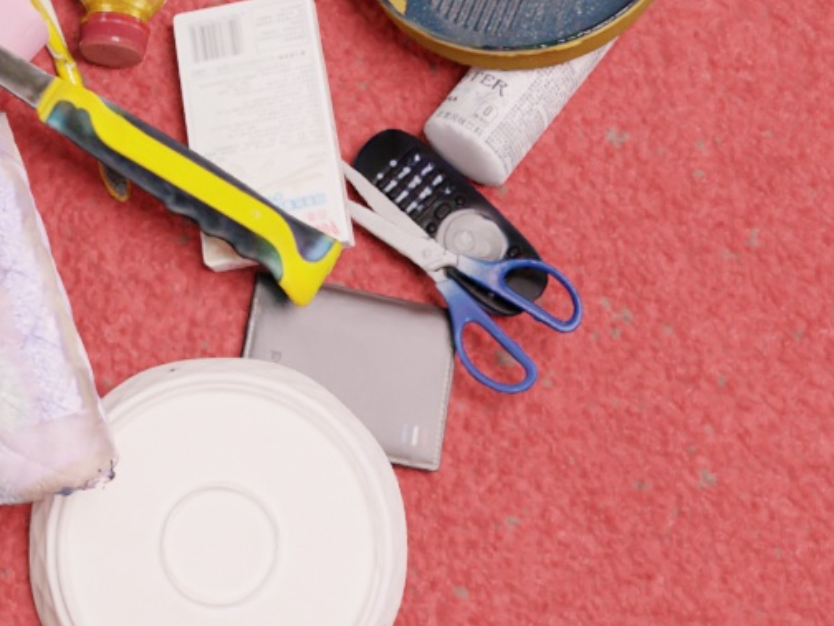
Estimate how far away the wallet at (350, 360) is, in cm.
86.9
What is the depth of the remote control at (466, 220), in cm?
89.8
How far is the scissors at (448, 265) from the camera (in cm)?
87.1
